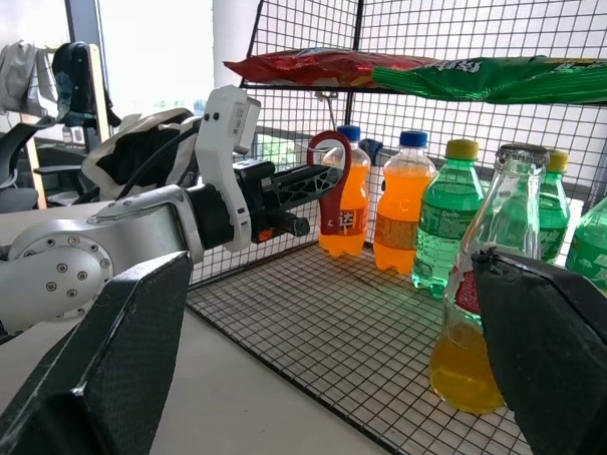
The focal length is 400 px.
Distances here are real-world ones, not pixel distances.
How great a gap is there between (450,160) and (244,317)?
0.244 meters

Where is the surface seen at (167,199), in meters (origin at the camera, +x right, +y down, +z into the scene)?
(-0.092, -0.019, 0.264)

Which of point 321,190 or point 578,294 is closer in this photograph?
point 578,294

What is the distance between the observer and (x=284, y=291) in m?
0.414

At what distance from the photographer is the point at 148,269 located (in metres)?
0.083

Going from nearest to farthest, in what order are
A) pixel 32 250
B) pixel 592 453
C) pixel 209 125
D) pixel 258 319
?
pixel 592 453 → pixel 32 250 → pixel 209 125 → pixel 258 319

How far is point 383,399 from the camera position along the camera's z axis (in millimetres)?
283

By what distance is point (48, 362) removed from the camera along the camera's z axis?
0.059 m

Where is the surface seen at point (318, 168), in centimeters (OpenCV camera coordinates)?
(1.2, -5.0, 33.8)

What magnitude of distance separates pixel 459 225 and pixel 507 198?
0.448ft

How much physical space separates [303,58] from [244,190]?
0.110 meters

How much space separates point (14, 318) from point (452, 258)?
0.351 m

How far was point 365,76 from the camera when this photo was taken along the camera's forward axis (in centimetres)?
27.8

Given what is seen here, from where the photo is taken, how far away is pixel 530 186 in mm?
236

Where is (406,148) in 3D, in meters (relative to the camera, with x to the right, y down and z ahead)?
(0.111, -0.085, 0.434)

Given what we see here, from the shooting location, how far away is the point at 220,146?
0.894 ft

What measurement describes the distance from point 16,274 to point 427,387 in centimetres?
28.0

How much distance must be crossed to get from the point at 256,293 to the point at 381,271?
0.153 meters

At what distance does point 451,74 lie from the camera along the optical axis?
241 millimetres

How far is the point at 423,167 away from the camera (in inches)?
16.90

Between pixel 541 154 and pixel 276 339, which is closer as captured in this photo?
pixel 541 154

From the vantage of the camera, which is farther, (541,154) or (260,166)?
(260,166)

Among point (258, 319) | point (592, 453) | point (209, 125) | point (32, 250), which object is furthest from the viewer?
point (258, 319)
